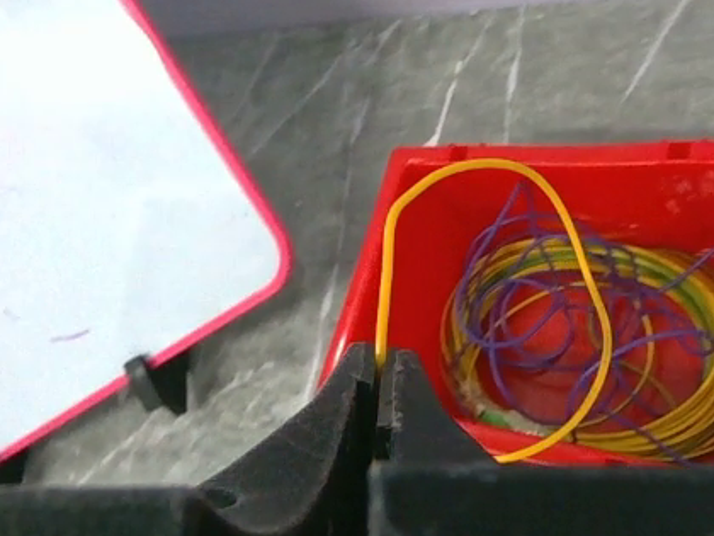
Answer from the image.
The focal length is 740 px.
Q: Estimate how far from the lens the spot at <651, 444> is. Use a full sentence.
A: In this image, the depth of the spot at <651, 444> is roughly 268mm.
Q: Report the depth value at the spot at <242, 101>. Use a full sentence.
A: The camera is separated from the spot at <242, 101> by 524mm.
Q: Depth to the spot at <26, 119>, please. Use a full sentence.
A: The spot at <26, 119> is at a depth of 402mm.
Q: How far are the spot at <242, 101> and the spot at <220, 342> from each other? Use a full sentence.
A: The 3D distance between the spot at <242, 101> and the spot at <220, 342> comes to 177mm.
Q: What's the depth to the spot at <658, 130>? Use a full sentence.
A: From the lens, the spot at <658, 130> is about 341mm away.
